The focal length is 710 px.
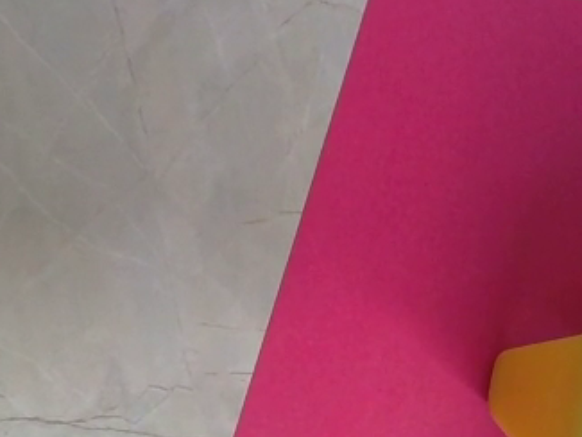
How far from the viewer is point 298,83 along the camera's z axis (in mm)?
141

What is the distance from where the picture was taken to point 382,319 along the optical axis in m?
0.162

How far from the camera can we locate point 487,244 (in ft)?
0.578

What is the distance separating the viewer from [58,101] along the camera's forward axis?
11.5 cm

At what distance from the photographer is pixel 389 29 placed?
0.151 metres

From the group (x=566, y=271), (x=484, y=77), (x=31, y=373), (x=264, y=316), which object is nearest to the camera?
(x=31, y=373)

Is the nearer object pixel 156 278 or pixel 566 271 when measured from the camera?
pixel 156 278

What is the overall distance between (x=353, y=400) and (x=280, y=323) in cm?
2.9

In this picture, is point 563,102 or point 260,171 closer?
point 260,171

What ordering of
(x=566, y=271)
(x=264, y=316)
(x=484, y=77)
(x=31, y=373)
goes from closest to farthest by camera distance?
(x=31, y=373) → (x=264, y=316) → (x=484, y=77) → (x=566, y=271)

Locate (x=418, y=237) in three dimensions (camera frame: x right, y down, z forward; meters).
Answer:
(0.028, 0.004, 0.164)

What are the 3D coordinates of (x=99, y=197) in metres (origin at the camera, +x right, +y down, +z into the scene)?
(-0.034, -0.004, 0.122)

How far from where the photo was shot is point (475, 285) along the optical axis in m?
0.176

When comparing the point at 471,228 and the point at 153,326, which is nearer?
the point at 153,326

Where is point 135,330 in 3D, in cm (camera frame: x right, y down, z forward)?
(-2.9, 2.1, 13.0)

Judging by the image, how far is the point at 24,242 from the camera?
0.116 m

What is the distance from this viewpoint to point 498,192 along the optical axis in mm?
176

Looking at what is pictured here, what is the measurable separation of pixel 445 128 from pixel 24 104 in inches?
3.67

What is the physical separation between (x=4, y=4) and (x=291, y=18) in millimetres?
55

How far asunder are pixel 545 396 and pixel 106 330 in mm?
92

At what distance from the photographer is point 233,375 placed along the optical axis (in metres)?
0.143

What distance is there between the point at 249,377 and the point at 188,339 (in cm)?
1.7

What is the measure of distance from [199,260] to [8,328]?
3.8 cm
